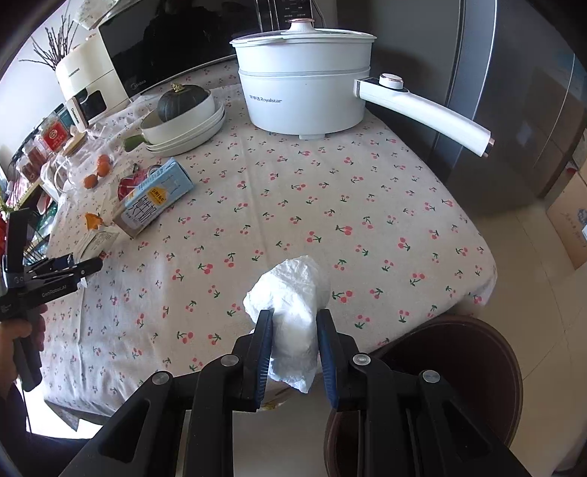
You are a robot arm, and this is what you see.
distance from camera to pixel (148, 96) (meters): 0.415
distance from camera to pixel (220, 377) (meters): 0.064
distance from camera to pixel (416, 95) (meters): 0.242
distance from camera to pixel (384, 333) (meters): 0.176
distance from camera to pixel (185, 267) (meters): 0.234
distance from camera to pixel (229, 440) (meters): 0.043
